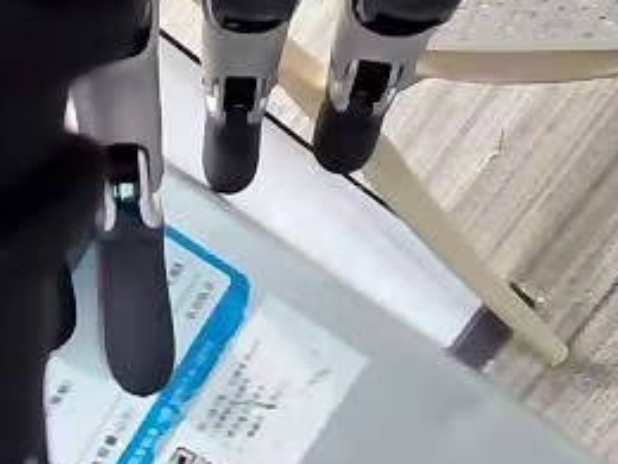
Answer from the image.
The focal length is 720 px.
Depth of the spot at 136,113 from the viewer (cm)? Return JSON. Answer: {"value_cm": 12.5}
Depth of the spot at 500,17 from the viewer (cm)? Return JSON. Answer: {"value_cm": 27.3}
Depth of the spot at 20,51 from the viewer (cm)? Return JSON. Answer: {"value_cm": 4.7}
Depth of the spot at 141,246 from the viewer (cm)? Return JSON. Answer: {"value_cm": 12.4}
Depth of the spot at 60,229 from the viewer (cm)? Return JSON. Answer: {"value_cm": 5.6}
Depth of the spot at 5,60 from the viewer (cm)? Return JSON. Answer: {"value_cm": 4.7}
